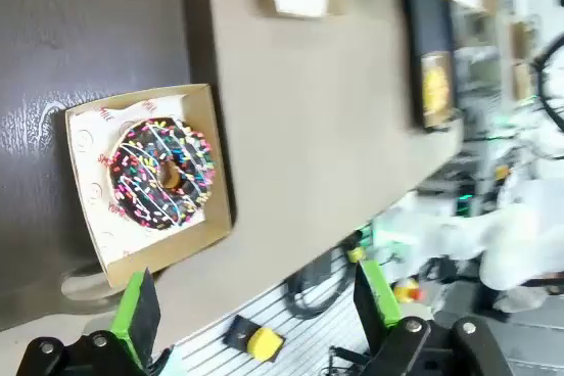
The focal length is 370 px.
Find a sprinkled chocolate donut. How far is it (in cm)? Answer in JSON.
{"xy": [161, 169], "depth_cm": 29.5}
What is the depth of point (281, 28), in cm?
44.3
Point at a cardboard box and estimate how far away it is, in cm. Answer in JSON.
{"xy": [180, 245], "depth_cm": 32.0}
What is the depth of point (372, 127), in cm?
61.6
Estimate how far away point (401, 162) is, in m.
0.707
